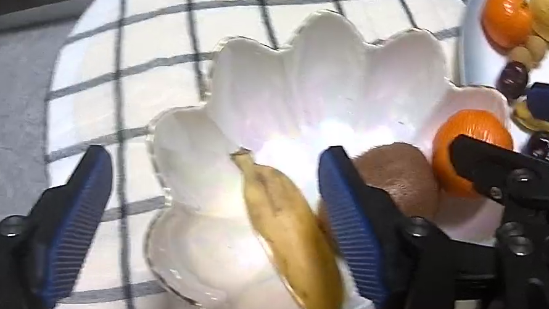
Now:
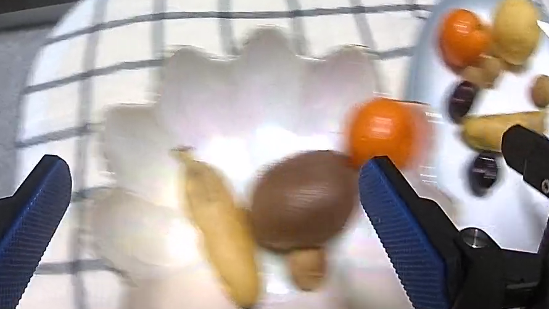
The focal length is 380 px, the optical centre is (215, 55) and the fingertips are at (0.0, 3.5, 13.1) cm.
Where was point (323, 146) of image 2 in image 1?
[395, 139]
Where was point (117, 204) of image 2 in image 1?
[173, 219]
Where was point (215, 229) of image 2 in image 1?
[286, 240]
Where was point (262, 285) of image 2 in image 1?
[344, 295]
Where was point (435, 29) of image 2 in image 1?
[480, 10]
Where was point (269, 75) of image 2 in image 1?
[331, 65]
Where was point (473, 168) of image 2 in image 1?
[532, 151]
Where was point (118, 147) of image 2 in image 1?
[172, 154]
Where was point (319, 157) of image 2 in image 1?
[396, 152]
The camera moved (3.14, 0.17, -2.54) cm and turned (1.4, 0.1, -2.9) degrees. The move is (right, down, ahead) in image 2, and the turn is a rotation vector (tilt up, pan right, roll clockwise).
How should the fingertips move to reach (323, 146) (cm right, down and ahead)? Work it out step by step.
In image 1: (395, 139)
Lens distortion: too large to triangulate
Depth ≈ 24.1 cm
Right of the camera ≈ 7.2 cm
Down from the camera ≈ 6.1 cm
Offset = (right, down, depth) − fingertips = (7.2, 6.1, 24.1) − (0.0, 3.5, 13.1) = (7.2, 2.6, 11.0) cm
Is that point where the fingertips would close? no
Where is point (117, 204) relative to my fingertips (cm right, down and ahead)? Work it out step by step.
In image 1: (173, 219)
Lens distortion: too large to triangulate
Depth ≈ 18.7 cm
Right of the camera ≈ -5.2 cm
Down from the camera ≈ 7.9 cm
Offset = (right, down, depth) − fingertips = (-5.2, 7.9, 18.7) − (0.0, 3.5, 13.1) = (-5.2, 4.4, 5.6) cm
Is that point where the fingertips would close? no
